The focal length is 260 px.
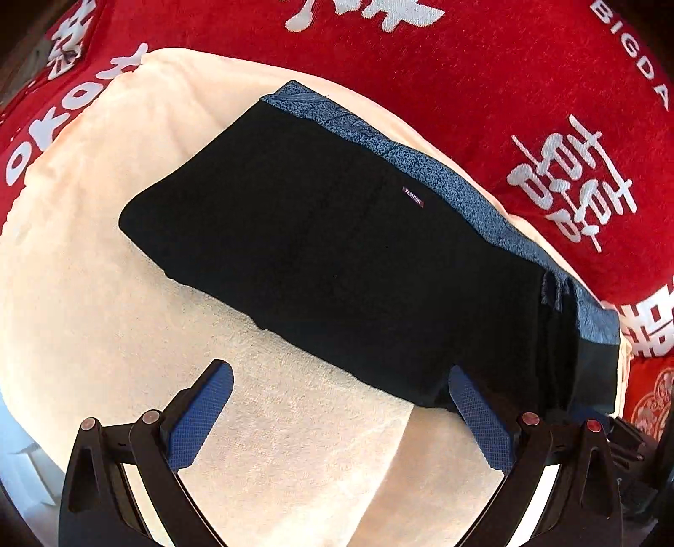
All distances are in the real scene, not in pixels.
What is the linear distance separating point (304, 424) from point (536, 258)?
286 millimetres

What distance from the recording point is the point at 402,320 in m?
0.17

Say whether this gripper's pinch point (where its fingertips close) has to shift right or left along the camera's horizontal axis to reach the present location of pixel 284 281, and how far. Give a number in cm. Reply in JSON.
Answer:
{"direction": "left", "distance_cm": 3.1}

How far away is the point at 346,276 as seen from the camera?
0.16m

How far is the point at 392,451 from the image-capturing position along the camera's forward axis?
6.34 inches

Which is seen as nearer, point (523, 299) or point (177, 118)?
point (177, 118)

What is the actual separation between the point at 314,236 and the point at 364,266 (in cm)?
3.7

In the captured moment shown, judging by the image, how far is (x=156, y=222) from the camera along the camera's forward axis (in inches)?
4.98

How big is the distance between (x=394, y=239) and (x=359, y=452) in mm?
153

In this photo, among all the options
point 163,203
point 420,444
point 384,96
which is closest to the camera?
point 163,203

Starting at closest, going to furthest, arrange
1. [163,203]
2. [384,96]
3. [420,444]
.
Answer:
1. [163,203]
2. [420,444]
3. [384,96]

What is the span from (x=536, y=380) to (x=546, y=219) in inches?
7.71

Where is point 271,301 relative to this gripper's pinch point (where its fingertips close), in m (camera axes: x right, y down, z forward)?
(-0.037, -0.026, 0.011)

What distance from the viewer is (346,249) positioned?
0.17 meters

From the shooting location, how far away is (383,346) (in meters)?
0.16

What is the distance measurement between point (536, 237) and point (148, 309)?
395 mm

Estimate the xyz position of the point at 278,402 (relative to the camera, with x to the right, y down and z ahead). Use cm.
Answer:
(-3.6, 7.0, 14.5)

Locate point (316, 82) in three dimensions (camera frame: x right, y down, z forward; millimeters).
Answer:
(-24, -221, 217)

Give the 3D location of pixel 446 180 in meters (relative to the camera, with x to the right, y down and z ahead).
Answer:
(0.096, -0.095, 0.204)

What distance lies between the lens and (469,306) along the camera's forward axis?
19.1 centimetres

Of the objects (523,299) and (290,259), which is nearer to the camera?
(290,259)

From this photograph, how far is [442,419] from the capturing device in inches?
7.08

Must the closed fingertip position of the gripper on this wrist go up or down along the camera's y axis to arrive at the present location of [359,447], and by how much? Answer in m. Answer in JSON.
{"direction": "down", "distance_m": 0.076}

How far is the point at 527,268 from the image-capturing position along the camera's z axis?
23.2 centimetres

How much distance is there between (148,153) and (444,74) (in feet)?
0.90

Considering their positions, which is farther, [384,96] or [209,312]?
[384,96]

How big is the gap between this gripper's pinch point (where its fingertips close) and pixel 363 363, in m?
0.03
